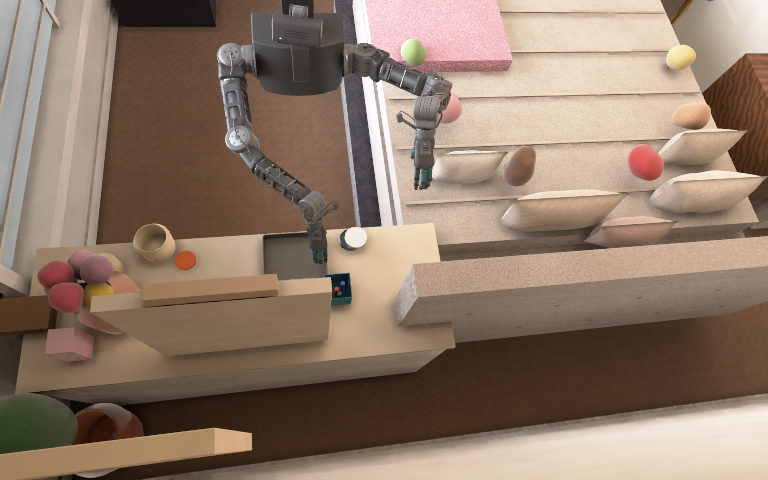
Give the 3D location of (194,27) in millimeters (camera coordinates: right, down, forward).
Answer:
(-1265, -1418, 3260)

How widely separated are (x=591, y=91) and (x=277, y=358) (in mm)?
2022

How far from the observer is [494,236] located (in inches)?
83.59

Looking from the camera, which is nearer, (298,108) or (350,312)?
(350,312)

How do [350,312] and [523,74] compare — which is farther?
[523,74]

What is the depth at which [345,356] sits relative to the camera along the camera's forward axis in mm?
1796

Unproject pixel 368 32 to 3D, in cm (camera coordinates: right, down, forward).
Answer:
(-7.6, -102.3, 240.9)

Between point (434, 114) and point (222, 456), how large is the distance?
1875 millimetres

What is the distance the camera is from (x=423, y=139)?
1521 mm

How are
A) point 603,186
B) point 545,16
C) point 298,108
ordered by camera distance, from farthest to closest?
point 298,108, point 545,16, point 603,186

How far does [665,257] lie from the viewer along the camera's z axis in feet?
5.424

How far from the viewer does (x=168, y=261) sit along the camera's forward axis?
6.070 ft

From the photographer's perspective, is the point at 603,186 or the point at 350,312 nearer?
the point at 350,312

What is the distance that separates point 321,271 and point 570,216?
1051 millimetres

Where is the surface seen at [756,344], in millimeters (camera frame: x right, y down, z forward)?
(2193, 615, 2875)

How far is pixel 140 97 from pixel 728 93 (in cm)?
347.8

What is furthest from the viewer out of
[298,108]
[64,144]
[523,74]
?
[298,108]

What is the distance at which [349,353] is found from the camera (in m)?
1.802

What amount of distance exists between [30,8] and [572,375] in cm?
309.5

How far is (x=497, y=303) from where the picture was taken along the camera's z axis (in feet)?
5.597

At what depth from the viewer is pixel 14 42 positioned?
188.4cm

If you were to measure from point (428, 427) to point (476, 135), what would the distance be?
1.470 metres

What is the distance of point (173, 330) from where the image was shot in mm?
1376
